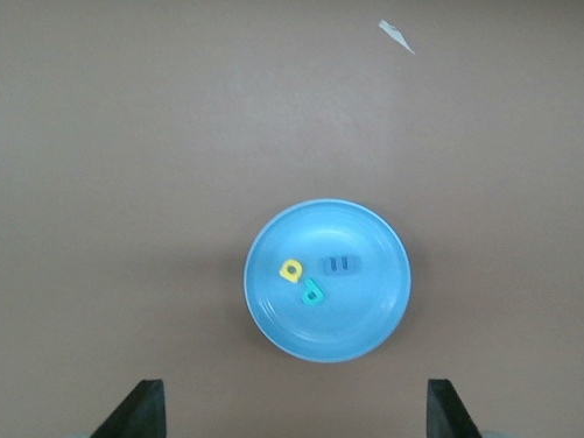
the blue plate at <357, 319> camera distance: 21.8 inches
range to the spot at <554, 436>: 22.3 inches
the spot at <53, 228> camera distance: 22.3 inches
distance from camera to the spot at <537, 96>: 20.7 inches
